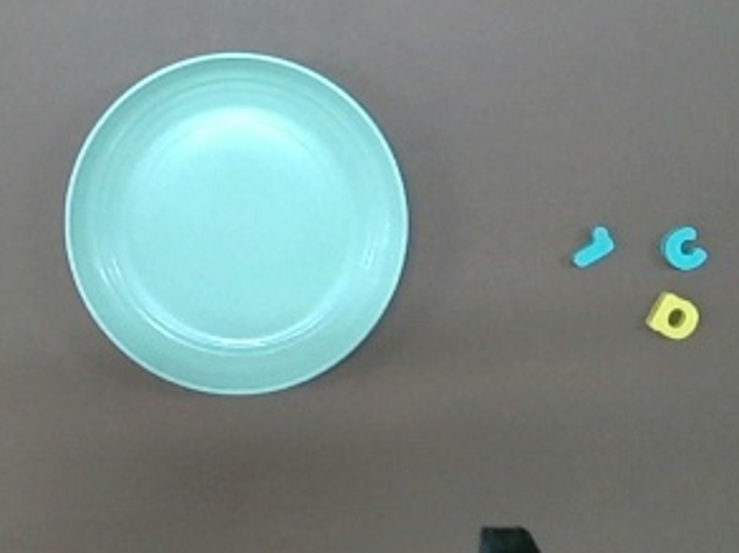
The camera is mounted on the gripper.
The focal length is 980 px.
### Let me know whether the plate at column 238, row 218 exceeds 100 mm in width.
yep

